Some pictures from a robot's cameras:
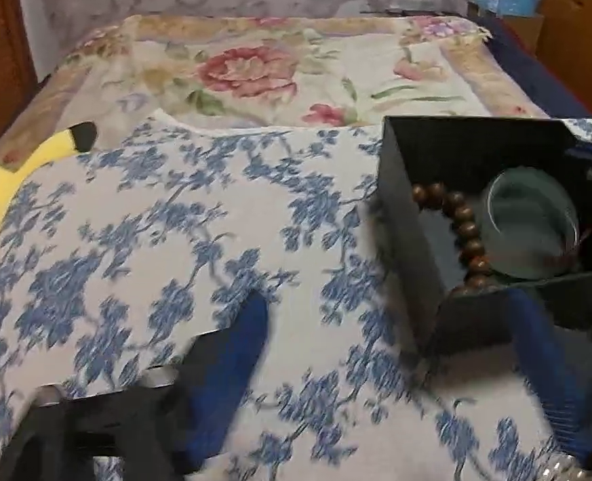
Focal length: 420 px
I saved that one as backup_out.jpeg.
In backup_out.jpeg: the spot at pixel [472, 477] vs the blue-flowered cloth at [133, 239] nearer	the spot at pixel [472, 477]
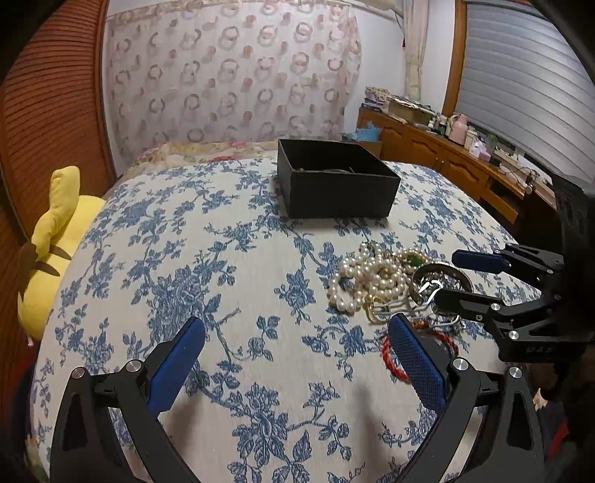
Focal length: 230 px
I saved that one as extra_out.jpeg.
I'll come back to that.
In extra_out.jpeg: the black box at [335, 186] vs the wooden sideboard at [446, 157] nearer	the black box
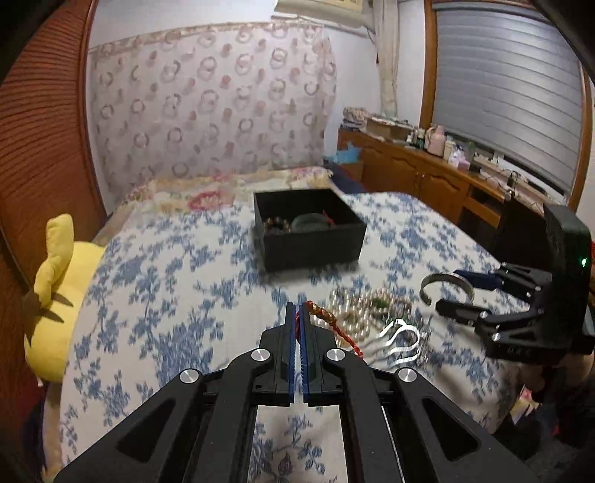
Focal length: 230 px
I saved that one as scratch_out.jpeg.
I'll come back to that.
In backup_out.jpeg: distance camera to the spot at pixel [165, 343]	0.20 m
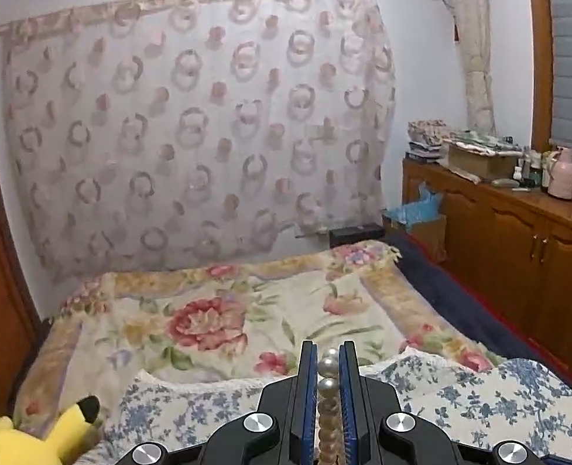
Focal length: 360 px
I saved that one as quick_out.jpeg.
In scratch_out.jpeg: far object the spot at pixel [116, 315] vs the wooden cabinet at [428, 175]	the wooden cabinet at [428, 175]
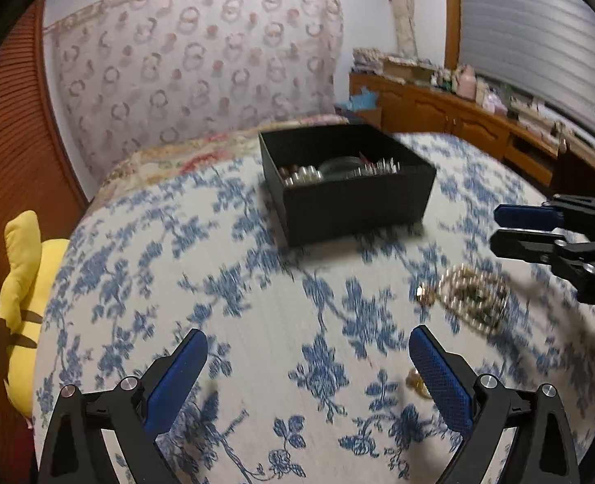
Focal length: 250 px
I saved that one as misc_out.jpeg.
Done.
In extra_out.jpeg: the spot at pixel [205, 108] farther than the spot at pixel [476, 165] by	0.58 m
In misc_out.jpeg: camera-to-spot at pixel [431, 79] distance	1.36 m
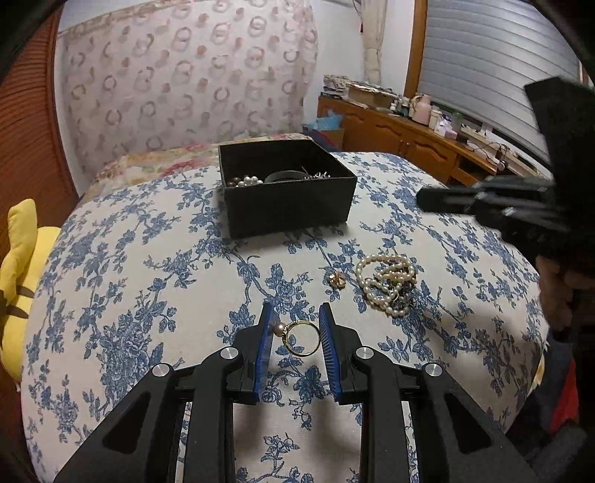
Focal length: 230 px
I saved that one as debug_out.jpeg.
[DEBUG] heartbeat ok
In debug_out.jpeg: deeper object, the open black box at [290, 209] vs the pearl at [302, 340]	the open black box
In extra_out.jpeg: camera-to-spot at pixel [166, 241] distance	0.21 m
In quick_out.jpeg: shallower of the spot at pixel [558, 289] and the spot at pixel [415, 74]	the spot at pixel [558, 289]
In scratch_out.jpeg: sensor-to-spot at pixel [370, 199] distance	0.48 m
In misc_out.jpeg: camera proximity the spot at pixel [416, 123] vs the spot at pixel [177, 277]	the spot at pixel [177, 277]
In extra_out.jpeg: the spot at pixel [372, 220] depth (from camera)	0.27 m
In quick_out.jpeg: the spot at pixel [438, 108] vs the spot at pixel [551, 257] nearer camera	the spot at pixel [551, 257]
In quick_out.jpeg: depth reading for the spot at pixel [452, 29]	2.01 m
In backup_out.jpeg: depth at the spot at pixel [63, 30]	1.68 m
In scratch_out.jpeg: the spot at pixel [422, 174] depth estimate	1.36 m
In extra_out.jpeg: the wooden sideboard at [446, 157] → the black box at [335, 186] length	1.48 m
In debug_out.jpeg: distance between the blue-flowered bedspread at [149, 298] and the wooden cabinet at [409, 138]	1.62 m
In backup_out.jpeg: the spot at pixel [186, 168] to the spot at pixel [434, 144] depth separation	0.05 m
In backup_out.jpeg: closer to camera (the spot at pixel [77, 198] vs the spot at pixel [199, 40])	the spot at pixel [77, 198]
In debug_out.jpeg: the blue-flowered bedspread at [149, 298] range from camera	0.16 m
